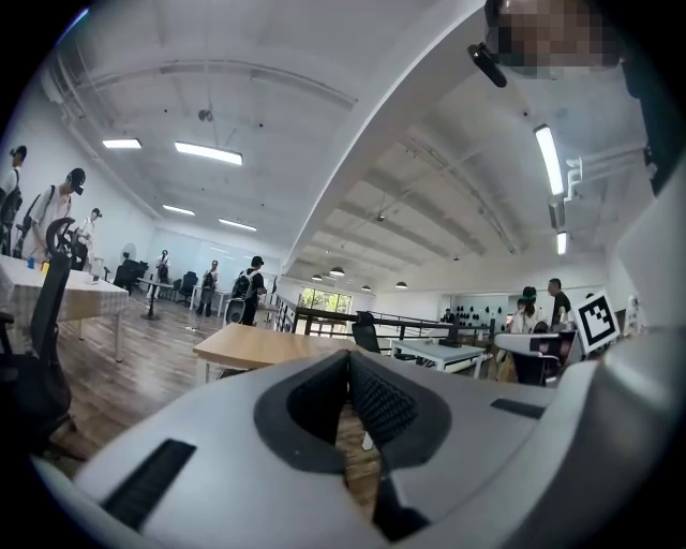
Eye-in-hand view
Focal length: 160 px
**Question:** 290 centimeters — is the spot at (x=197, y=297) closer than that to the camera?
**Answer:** no

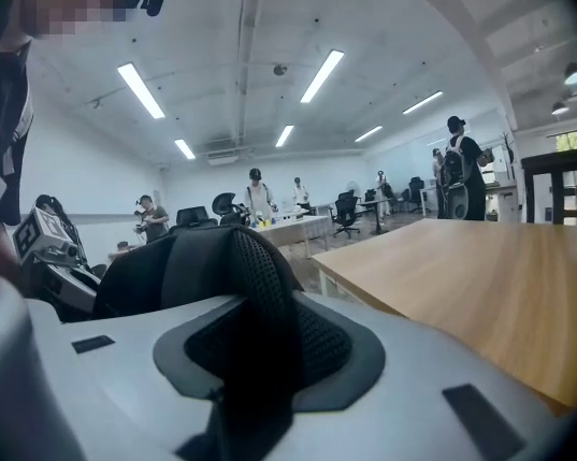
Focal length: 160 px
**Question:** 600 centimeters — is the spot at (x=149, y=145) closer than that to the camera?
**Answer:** yes

